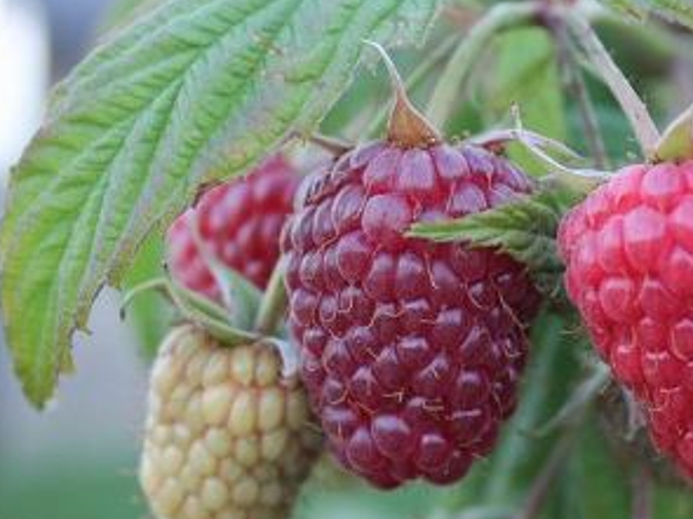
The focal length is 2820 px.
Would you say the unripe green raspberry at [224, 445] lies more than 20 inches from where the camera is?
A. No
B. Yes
A

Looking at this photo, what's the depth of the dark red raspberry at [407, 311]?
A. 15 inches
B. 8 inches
B

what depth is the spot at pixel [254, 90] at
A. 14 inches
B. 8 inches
B

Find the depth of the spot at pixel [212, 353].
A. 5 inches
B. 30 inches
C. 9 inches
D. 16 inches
C

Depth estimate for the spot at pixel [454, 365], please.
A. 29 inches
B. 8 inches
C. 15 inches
B

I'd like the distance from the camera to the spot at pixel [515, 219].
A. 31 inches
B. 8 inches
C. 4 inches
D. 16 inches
B

